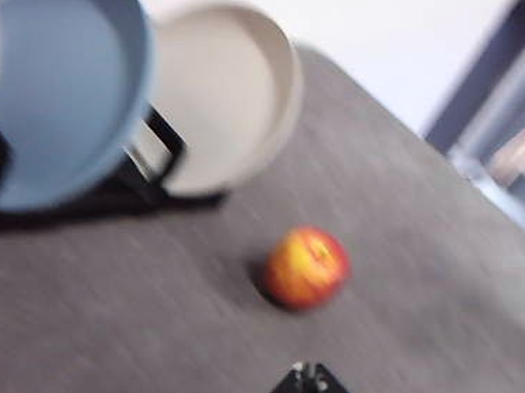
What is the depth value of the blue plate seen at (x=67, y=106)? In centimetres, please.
approx. 49.0 centimetres
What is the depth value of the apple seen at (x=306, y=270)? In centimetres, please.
approx. 54.8 centimetres
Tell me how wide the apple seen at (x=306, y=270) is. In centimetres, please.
approx. 6.6 centimetres
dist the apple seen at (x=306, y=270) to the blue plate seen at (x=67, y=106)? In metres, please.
approx. 0.228 metres
